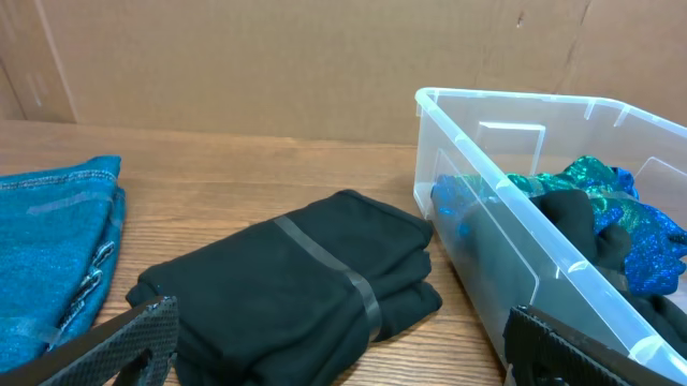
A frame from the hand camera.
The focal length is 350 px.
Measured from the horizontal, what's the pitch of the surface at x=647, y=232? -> 35 deg
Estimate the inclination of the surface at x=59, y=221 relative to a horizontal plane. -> 5 deg
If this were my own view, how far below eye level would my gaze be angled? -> 32 deg
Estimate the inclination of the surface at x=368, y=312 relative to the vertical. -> 48 deg
